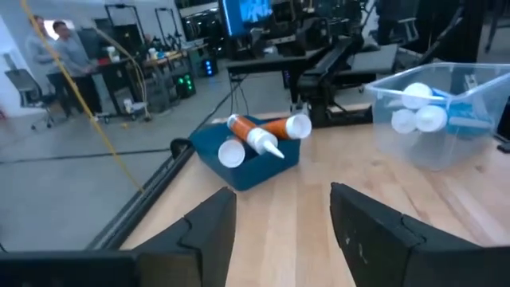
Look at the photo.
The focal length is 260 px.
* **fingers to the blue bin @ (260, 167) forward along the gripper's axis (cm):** 39.1
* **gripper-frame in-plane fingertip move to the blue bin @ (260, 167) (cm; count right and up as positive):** (-0.4, -16.8)
